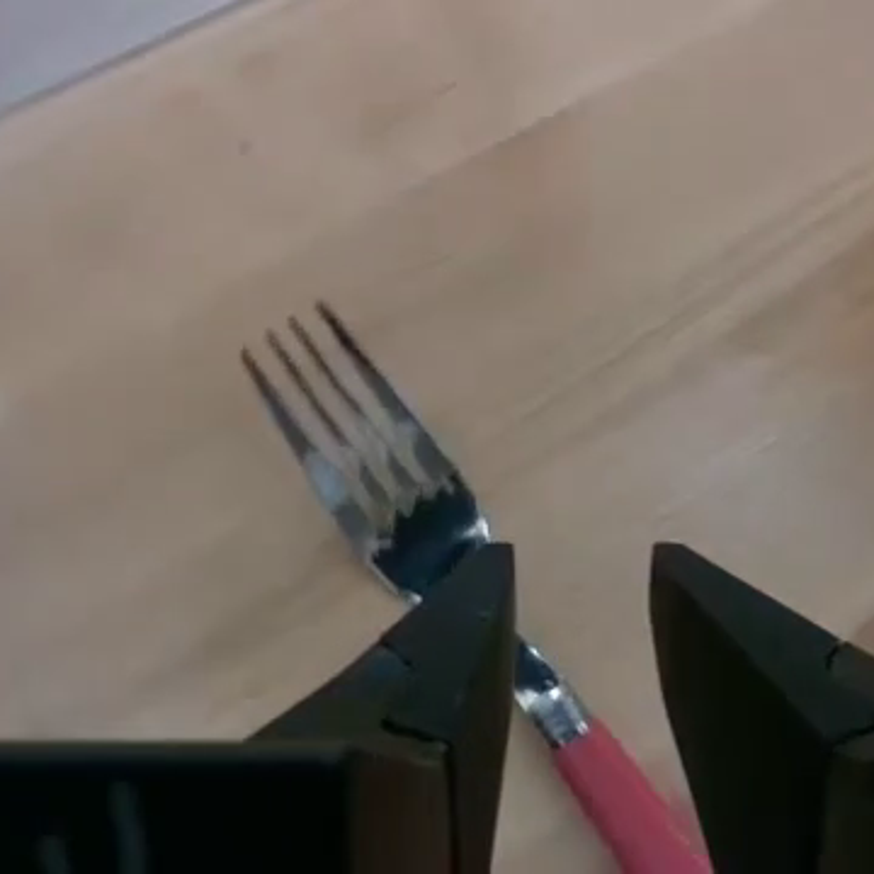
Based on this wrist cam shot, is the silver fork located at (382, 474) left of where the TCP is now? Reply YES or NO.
YES

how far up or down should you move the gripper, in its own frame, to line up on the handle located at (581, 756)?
0.063m down

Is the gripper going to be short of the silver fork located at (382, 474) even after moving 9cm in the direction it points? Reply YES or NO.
NO

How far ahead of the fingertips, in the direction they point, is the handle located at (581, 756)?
0.037m

